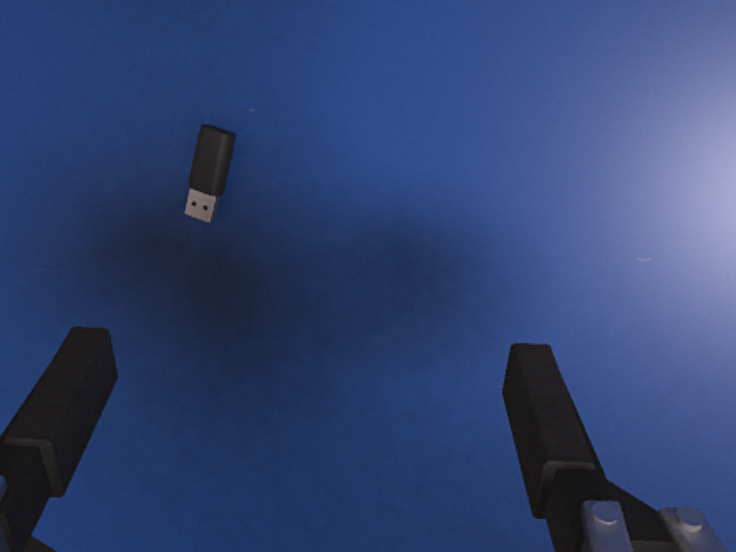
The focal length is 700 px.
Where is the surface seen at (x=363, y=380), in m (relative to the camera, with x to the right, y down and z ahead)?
(-0.002, 0.044, 0.294)

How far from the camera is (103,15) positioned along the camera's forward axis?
0.917 feet

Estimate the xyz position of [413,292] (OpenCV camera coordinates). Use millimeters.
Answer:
(18, 7, 279)

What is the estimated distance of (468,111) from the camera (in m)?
0.256

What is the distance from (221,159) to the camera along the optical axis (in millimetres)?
274

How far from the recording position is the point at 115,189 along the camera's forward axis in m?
0.299

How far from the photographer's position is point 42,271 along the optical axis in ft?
1.049

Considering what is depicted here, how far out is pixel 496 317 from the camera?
0.896ft

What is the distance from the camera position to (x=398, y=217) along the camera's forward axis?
0.272 meters

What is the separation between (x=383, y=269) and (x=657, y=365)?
0.107m

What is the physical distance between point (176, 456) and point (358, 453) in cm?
9.1

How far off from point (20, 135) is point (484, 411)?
234 mm

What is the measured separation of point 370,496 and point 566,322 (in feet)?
0.378

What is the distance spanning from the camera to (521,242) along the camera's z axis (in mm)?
263
